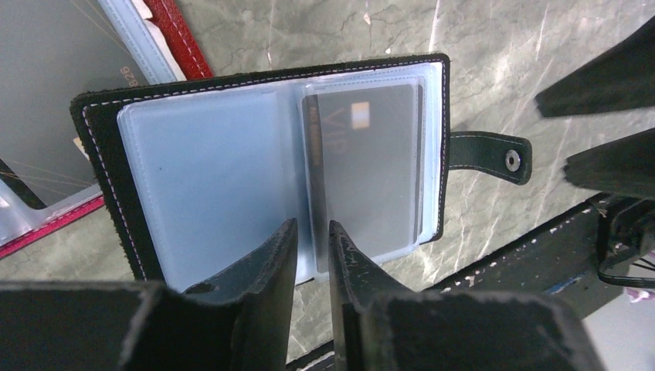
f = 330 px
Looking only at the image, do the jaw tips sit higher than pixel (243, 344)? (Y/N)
Y.
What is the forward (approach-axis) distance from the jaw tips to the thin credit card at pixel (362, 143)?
Close to 3.0 cm.
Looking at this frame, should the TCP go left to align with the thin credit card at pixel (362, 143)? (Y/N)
N
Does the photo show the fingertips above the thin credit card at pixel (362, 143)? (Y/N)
N.
